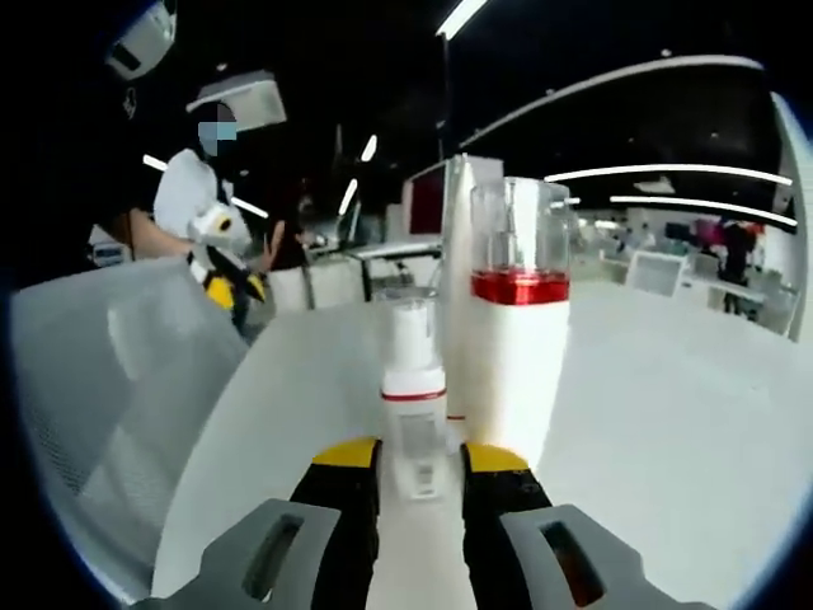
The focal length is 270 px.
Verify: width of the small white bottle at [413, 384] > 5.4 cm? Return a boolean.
false

